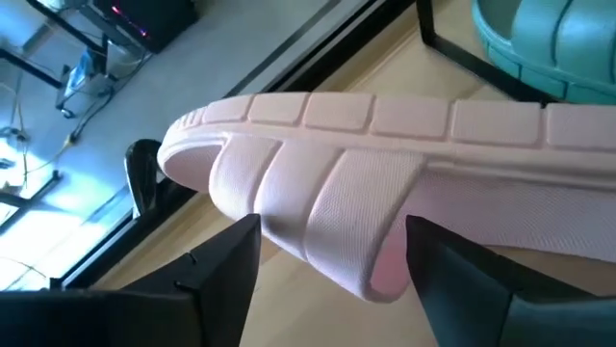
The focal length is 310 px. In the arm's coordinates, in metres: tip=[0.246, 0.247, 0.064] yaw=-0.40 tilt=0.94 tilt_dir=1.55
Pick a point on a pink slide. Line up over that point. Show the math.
Pink slide: pixel (334, 162)
Where the gripper would land: (339, 231)
Error right in the image ≈ 0.007 m
Error up in the image ≈ 0.017 m
Image right, in the arm's axes = (cos(yaw), sin(yaw)) = (cos(-0.40), sin(-0.40)) = (0.921, -0.389)
Image up, in the arm's axes = (-sin(yaw), cos(yaw)) = (0.389, 0.921)
Move = error right * image right + error up * image up = 0.007 * (0.921, -0.389) + 0.017 * (0.389, 0.921) = (0.013, 0.013) m
Goal = tip + move = (0.246, 0.247) + (0.013, 0.013) = (0.259, 0.260) m
Distance to move = sqrt(0.013^2 + 0.013^2) = 0.018 m
Lined up already (within 0.02 m)? 0.018 < 0.02, so yes
